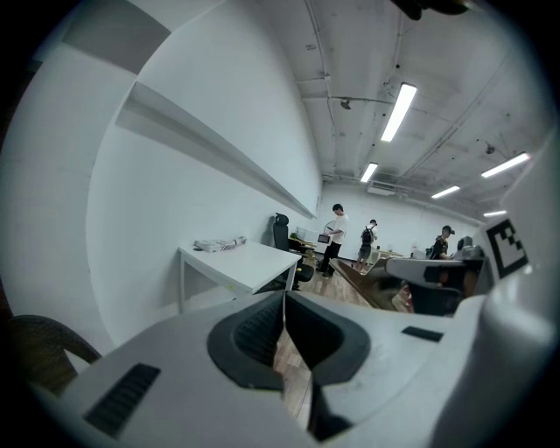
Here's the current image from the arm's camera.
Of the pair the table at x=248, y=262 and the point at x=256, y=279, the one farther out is the table at x=248, y=262.
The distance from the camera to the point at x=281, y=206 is 2.22 m.
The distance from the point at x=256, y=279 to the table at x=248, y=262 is 0.23 m.
